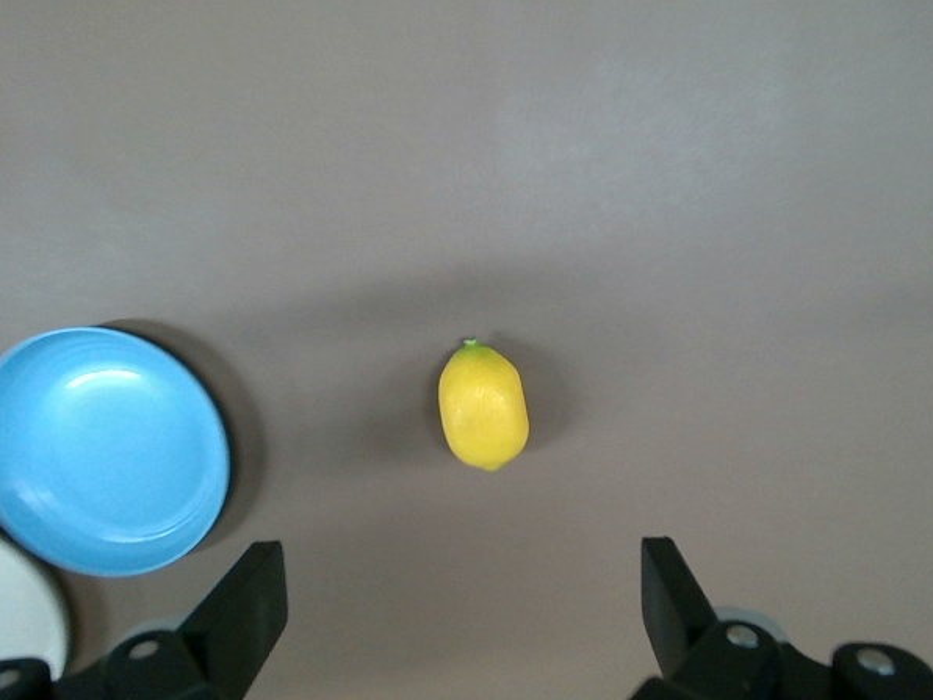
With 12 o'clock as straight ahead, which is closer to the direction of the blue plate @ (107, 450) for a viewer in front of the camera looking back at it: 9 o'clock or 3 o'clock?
3 o'clock

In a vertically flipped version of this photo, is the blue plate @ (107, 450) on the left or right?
left

